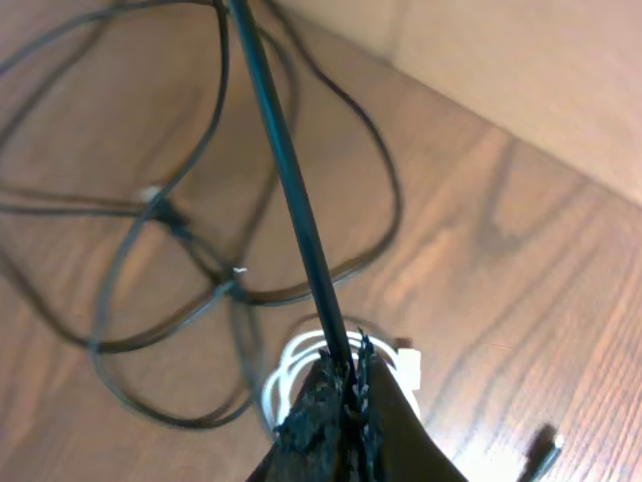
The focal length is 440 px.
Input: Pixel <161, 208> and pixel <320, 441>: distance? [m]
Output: 0.297
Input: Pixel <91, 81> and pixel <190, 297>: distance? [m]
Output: 0.197
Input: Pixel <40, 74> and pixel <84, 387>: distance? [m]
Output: 0.251
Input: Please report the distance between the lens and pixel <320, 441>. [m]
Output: 0.065
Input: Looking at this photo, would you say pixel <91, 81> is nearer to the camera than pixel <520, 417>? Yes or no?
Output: no
